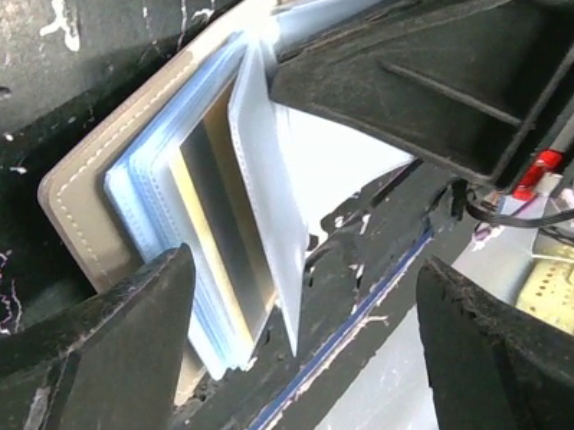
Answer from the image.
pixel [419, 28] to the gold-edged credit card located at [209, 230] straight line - 8.5 centimetres.
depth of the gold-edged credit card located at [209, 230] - 16.2 centimetres.
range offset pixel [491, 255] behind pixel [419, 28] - 40.7 centimetres.
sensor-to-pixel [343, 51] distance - 16.9 centimetres.
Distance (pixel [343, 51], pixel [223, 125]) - 4.3 centimetres.
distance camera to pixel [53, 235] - 14.6 centimetres.
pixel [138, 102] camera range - 14.5 centimetres.
